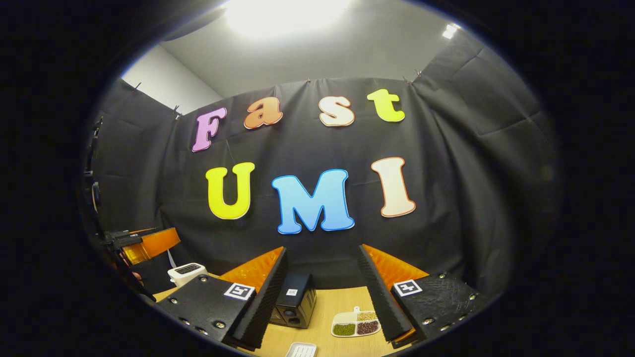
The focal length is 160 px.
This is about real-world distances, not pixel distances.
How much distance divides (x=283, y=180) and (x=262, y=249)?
15.41 inches

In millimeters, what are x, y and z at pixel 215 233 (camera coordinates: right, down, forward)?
(-553, 313, 682)

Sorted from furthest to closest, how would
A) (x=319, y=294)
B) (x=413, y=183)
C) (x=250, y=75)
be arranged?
(x=250, y=75), (x=413, y=183), (x=319, y=294)

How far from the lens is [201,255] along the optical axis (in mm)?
646

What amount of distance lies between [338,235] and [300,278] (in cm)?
27.2

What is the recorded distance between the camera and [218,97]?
1.56 metres

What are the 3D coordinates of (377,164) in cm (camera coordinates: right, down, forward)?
(27.3, -9.2, 70.0)

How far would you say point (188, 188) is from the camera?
2.341ft

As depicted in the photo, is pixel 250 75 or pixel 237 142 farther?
pixel 250 75

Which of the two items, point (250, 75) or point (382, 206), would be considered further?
point (250, 75)

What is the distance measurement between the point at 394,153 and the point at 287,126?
22.05 inches

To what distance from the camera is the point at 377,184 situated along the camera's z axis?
68.5cm

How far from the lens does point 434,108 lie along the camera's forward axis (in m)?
0.67

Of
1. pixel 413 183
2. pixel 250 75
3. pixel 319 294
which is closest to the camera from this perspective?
pixel 319 294

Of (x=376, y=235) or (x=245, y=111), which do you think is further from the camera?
(x=245, y=111)

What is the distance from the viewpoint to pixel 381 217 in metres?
0.65

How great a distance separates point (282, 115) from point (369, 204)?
26.43 inches

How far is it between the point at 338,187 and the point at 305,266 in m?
0.44

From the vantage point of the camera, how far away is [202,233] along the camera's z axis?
67.7 centimetres

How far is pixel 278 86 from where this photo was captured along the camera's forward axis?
829 millimetres

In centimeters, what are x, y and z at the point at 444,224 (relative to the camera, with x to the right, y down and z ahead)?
(64.1, 24.8, 59.4)

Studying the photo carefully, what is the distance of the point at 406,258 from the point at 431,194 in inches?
14.85

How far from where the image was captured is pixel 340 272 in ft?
1.98
